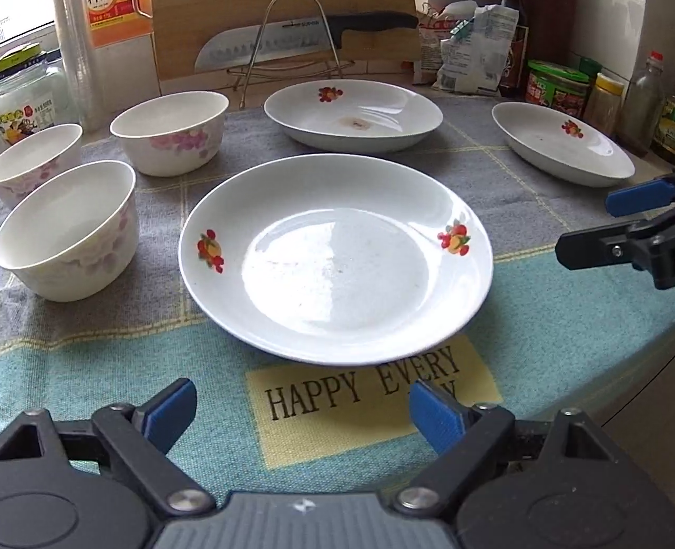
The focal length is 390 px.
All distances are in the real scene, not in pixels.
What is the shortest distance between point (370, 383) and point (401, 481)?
0.051 metres

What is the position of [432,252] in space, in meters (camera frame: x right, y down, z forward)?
(0.060, -0.014, 0.242)

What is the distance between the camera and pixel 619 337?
8.16 inches

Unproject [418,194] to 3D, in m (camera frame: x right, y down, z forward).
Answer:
(0.056, -0.055, 0.262)

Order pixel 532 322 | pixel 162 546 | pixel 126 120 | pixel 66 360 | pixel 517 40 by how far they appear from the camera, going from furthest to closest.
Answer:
1. pixel 517 40
2. pixel 126 120
3. pixel 532 322
4. pixel 66 360
5. pixel 162 546

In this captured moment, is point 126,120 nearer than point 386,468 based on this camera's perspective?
No

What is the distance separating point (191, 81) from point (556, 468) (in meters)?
0.585

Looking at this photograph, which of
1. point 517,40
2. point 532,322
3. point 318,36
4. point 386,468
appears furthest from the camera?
point 517,40

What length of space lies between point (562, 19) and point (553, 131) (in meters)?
0.271

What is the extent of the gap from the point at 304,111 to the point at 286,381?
322mm

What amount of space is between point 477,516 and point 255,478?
0.118 meters

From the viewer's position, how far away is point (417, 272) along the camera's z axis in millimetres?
232

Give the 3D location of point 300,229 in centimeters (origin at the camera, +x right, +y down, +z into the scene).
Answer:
(-2.4, -3.0, 25.6)

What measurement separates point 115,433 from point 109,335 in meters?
0.142

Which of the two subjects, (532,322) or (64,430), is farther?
(532,322)

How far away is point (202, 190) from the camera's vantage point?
302 mm

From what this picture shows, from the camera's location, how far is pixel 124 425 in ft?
0.254

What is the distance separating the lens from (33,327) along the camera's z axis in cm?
18.4

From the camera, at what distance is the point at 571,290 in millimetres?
237

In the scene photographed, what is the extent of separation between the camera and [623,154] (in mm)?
357

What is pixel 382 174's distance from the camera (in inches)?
10.77

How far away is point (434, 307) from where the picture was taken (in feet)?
0.675

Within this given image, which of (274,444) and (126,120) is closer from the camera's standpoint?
(274,444)
